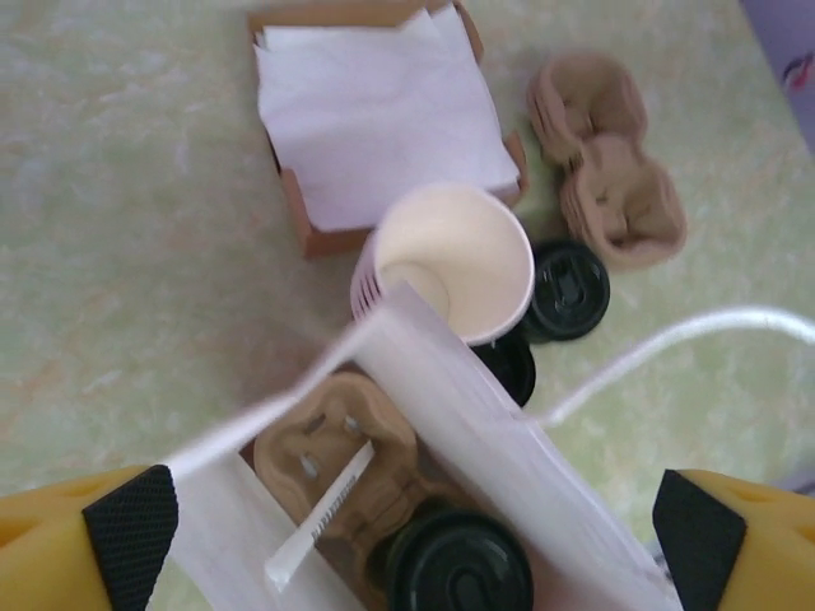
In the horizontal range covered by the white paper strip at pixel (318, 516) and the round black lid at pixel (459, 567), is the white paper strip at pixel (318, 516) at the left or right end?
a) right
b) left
b
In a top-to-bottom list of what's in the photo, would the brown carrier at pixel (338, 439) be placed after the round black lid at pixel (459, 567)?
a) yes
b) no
b
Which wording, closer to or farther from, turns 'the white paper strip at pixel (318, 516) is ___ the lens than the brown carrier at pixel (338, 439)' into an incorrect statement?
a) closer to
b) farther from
b
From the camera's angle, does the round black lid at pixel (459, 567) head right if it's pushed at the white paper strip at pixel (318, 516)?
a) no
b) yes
a
